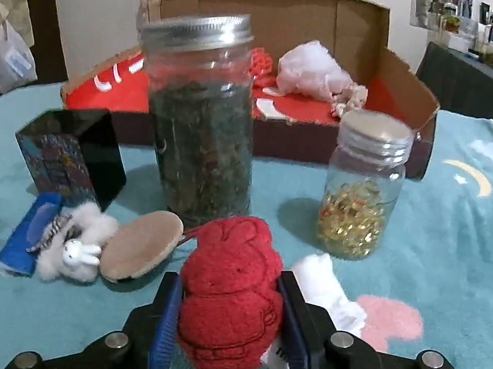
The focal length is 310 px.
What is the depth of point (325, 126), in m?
0.222
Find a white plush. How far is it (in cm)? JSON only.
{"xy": [99, 227], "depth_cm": 17.4}
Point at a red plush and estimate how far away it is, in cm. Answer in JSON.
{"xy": [230, 317], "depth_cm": 9.8}
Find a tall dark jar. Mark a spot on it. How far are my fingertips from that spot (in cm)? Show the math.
Where the fingertips would meet: at (229, 287), depth: about 12.9 cm
Tall dark jar: at (197, 59), depth: about 12.7 cm
Forward = object depth - fingertip depth = 12.7 - 12.9 = -0.2 cm
Right of the fingertips: about -1.4 cm
Down from the fingertips: about -10.0 cm
Total distance = sqrt(forward^2 + right^2 + down^2) = sqrt((-0.2)^2 + (-1.4)^2 + (-10.0)^2) = 10.1 cm
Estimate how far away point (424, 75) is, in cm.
102.4
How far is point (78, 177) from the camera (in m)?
0.198
